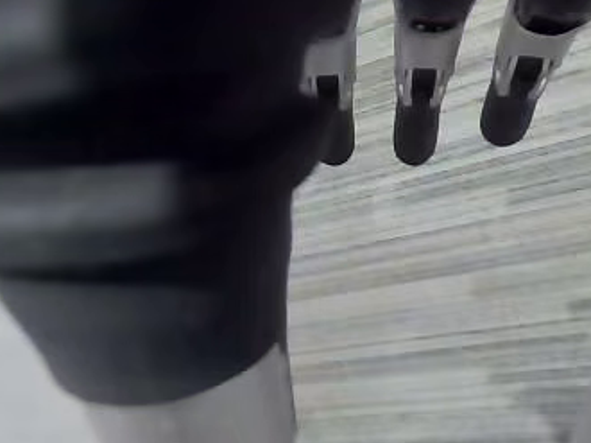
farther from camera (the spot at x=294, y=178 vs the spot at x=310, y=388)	spot at x=310, y=388
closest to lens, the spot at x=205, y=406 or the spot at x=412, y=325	spot at x=205, y=406
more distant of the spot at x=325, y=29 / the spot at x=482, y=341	spot at x=482, y=341
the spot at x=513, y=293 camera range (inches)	25
